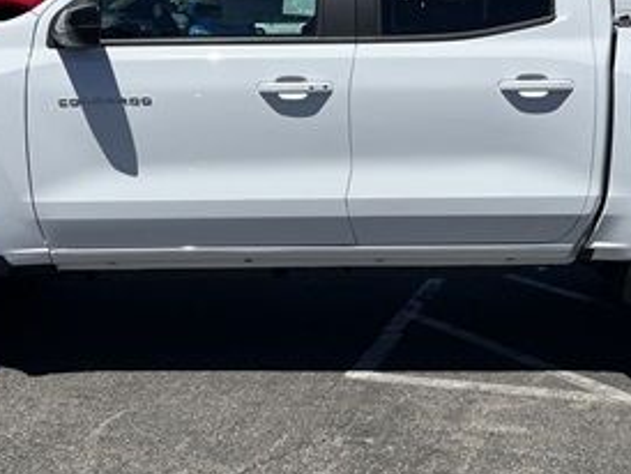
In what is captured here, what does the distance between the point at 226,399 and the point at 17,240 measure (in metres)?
1.06

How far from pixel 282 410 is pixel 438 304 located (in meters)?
1.64

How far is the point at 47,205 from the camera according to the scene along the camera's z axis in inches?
175

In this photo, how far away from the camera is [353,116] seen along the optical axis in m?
4.32

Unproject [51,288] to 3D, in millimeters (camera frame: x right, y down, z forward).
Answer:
(-1481, 285, 6342)

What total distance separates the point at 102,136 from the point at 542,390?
6.84ft

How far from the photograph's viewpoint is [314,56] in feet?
14.1

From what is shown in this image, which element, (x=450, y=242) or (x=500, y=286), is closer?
(x=450, y=242)

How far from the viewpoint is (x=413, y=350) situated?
201 inches

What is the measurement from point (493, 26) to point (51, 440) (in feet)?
7.61

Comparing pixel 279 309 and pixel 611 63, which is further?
pixel 279 309

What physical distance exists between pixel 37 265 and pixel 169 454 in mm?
1056

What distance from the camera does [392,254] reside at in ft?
14.8

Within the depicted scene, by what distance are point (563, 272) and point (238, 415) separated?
9.35 ft

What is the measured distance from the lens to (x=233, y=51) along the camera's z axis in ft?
14.2

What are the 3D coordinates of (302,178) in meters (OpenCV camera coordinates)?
(-0.05, -0.24, 4.39)

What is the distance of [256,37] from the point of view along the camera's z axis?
4.38 metres

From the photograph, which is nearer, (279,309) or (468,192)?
(468,192)

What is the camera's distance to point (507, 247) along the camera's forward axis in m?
4.49

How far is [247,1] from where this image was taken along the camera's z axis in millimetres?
4440

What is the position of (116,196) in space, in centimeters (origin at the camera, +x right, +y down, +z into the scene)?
(-79, -16, 442)
